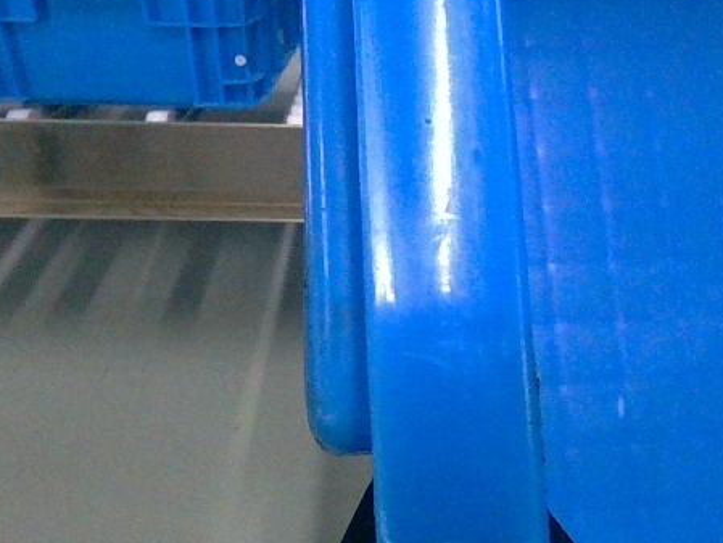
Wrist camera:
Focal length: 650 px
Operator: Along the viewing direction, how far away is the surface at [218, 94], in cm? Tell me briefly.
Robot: Looking through the camera, the surface at [218, 94] is about 70.0 centimetres away.
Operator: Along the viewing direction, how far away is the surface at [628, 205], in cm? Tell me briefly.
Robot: Looking through the camera, the surface at [628, 205] is about 22.8 centimetres away.
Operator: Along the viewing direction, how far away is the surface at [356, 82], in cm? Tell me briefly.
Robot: Looking through the camera, the surface at [356, 82] is about 7.8 centimetres away.
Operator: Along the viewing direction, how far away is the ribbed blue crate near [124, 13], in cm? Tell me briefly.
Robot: Looking through the camera, the ribbed blue crate near [124, 13] is about 66.2 centimetres away.
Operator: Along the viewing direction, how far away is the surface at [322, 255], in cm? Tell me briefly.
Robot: Looking through the camera, the surface at [322, 255] is about 7.7 centimetres away.
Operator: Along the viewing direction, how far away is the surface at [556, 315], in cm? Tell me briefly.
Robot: Looking through the camera, the surface at [556, 315] is about 22.3 centimetres away.
